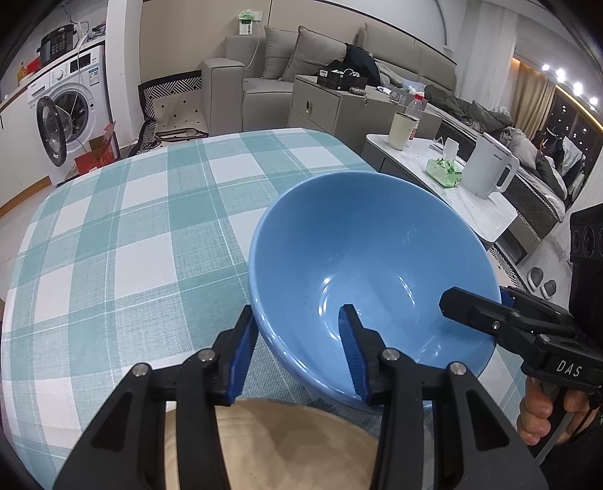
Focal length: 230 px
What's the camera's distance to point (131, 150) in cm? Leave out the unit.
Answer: 111.4
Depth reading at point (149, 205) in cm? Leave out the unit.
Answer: 26.6
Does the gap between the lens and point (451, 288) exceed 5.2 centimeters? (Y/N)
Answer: Y.
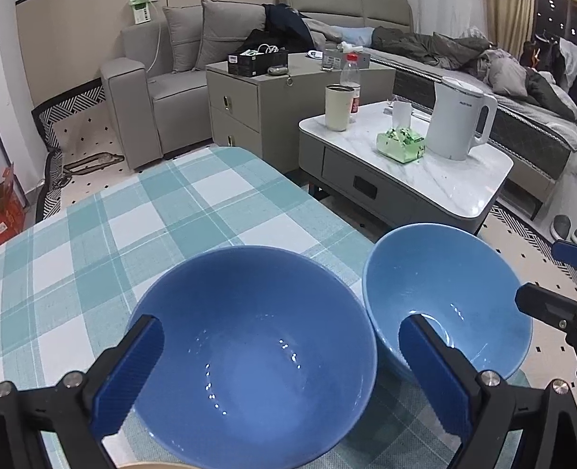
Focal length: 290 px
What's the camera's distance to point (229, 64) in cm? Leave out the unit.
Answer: 84.2
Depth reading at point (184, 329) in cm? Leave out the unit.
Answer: 21.1
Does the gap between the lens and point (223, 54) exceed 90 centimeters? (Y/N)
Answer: Y.
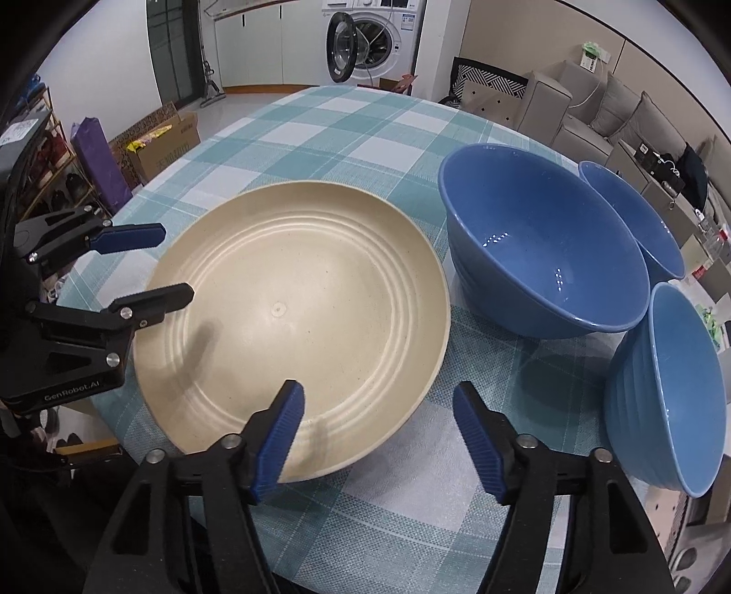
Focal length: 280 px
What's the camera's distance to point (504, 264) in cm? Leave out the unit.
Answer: 21.5
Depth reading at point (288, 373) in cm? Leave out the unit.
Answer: 16.0
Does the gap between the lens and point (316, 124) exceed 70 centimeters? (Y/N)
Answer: N.
